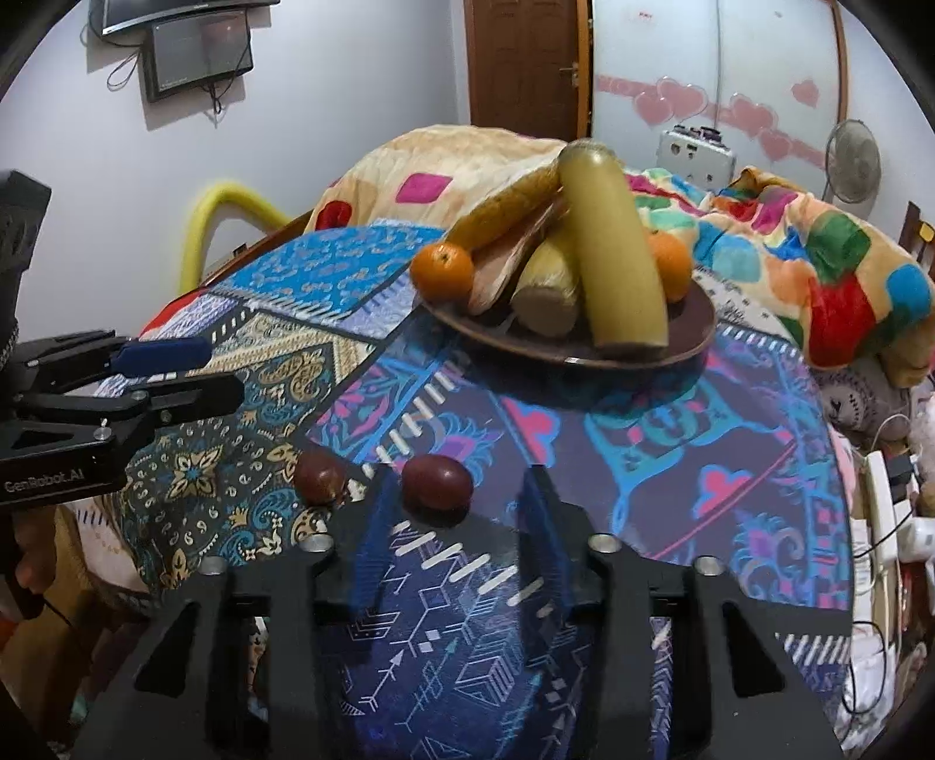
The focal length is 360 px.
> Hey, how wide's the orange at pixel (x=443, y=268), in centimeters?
3.3 centimeters
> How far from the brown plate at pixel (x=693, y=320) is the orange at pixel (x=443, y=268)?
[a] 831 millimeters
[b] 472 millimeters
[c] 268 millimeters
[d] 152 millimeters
d
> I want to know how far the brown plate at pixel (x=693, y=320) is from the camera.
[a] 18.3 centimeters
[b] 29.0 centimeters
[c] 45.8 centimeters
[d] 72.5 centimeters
a
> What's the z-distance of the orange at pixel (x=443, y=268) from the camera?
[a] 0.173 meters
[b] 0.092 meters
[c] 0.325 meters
a
